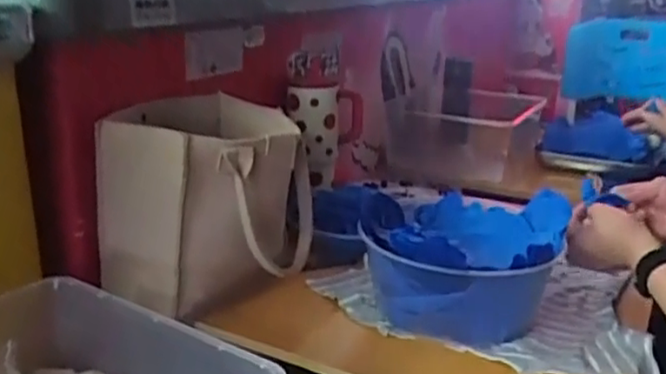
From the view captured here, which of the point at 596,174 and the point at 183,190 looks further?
the point at 596,174

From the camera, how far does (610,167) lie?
143.7 cm

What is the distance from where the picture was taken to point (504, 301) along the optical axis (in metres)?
0.69

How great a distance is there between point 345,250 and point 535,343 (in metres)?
0.28

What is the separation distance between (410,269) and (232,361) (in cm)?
24.0

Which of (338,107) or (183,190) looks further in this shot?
(338,107)

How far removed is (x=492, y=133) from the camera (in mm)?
1570

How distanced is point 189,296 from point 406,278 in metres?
0.24

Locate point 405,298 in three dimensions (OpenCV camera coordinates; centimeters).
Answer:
(7.8, 12.0, 71.6)

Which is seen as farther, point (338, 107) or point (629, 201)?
point (338, 107)

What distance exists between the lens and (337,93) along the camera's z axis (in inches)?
41.80

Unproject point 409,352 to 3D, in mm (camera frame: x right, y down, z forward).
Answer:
(81, 177, 709)

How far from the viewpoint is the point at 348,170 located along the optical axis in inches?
51.17

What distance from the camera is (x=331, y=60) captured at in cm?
117.3

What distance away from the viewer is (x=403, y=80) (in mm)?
1514

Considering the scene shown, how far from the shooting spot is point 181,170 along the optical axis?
2.291 ft

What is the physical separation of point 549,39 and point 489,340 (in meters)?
2.23

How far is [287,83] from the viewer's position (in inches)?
41.82

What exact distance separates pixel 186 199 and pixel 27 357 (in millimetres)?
214

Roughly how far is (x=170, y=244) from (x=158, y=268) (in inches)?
1.28

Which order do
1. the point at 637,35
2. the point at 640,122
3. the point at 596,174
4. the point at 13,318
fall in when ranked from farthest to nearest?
the point at 637,35, the point at 640,122, the point at 596,174, the point at 13,318

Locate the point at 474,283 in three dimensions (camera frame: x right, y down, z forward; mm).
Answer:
(142, 97, 667)

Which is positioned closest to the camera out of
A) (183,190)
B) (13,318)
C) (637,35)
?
(13,318)
